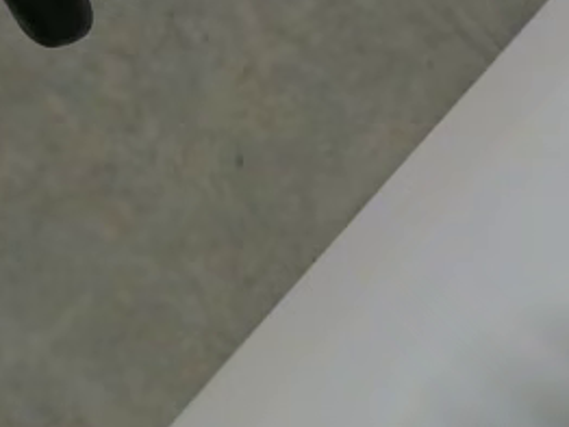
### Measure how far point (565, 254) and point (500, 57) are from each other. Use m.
approx. 0.353 meters

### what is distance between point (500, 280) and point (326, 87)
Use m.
approx. 0.324 meters

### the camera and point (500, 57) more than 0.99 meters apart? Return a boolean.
false

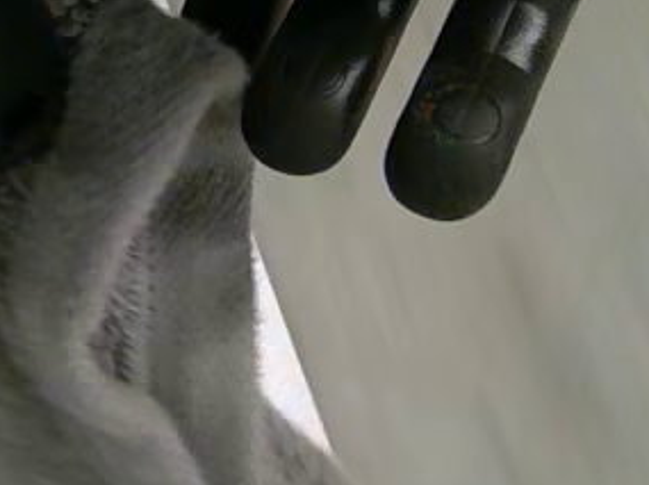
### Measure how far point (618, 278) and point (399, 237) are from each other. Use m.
approx. 0.135 meters

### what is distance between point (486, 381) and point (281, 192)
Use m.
approx. 0.186 meters

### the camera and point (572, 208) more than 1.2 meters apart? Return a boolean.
false

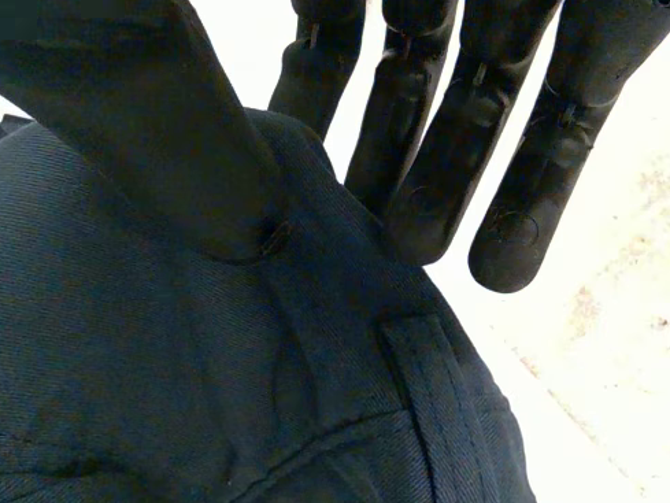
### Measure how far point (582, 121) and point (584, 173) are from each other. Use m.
approx. 0.593 meters

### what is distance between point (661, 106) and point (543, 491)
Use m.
approx. 0.440 meters

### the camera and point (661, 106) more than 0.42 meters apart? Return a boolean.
true

